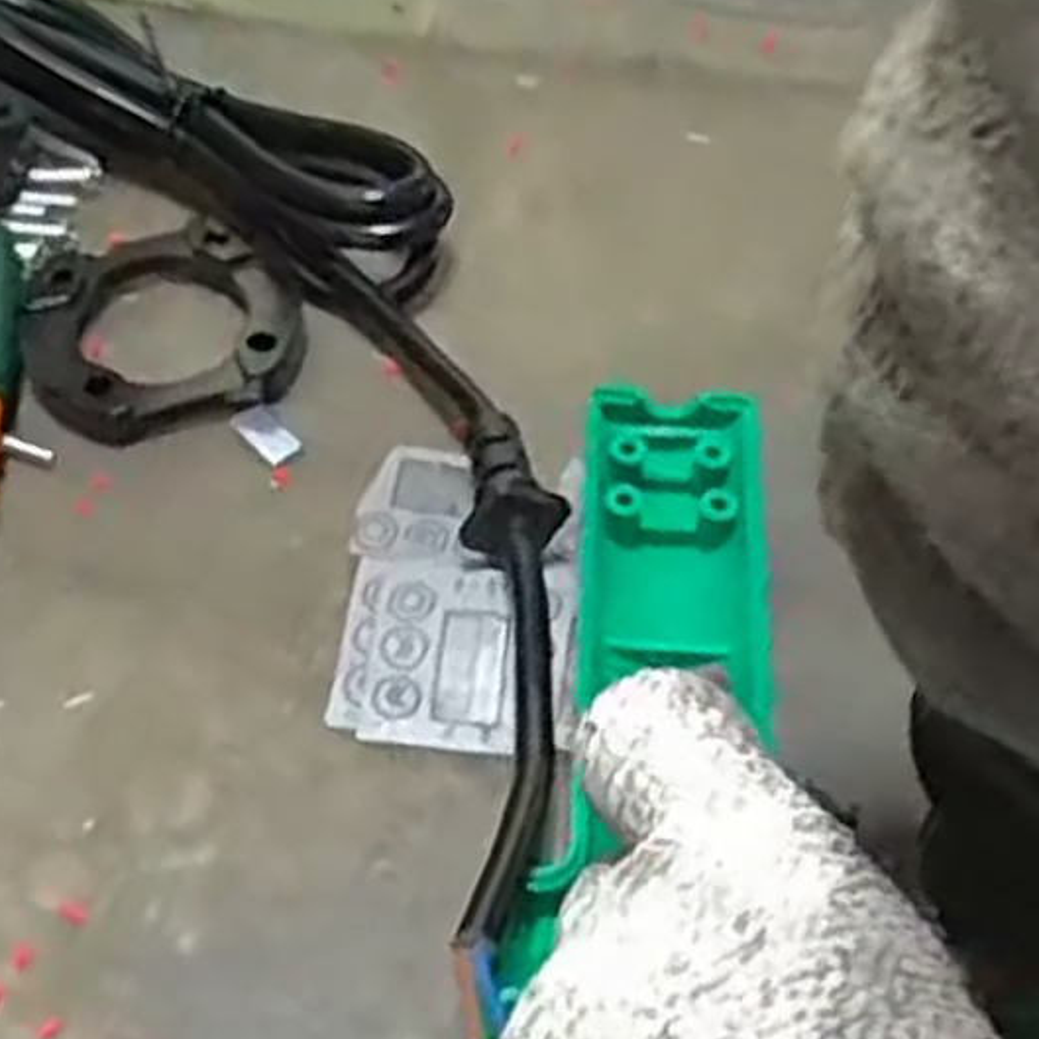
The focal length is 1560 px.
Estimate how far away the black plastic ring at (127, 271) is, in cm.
33.5
